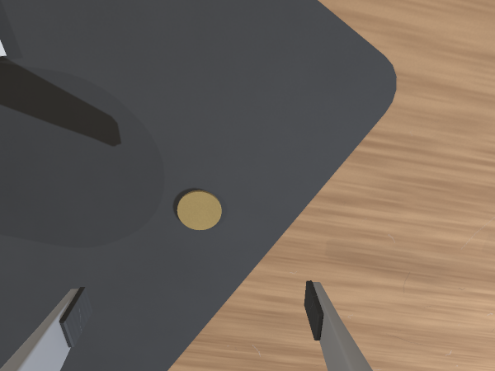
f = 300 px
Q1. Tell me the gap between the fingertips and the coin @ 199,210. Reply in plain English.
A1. 59 mm, roughly.

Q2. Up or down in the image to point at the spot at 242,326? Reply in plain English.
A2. Head down to aim at the spot at 242,326.

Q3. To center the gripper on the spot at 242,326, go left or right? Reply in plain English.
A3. Right, no doubt.

